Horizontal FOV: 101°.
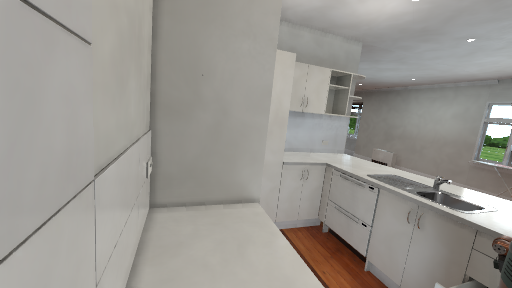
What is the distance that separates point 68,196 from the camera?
0.878 ft

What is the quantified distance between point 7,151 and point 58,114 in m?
0.082

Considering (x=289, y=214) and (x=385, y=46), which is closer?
(x=289, y=214)

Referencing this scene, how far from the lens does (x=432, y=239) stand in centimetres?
156.3

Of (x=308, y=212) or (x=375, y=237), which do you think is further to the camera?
(x=308, y=212)

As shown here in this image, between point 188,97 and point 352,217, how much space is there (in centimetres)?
211.7

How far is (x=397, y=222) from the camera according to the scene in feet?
5.954

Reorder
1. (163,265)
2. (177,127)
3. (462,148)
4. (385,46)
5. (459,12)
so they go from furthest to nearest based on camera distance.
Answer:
(462,148) > (385,46) > (459,12) > (177,127) > (163,265)

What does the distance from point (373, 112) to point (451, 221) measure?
6973 millimetres

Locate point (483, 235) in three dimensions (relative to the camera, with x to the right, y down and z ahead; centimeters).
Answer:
(140.2, 56.4, 130.7)

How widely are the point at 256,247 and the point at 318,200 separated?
2099 millimetres

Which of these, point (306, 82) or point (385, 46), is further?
point (385, 46)

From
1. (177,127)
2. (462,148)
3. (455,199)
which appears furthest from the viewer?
(462,148)

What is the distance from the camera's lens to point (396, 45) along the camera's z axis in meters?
3.296

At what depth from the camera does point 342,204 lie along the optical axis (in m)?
2.417

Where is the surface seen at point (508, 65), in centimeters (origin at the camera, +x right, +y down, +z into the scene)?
(446.1, -138.7, 374.5)

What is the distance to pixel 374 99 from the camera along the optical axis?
24.876ft

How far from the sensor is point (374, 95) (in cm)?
759.0

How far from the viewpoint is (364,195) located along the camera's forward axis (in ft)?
7.022

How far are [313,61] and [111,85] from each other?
10.031ft

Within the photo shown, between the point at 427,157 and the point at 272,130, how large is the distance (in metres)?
5.790

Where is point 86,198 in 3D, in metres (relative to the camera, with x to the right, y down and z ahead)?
(-0.257, 0.083, 0.322)

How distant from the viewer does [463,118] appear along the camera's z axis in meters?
5.179
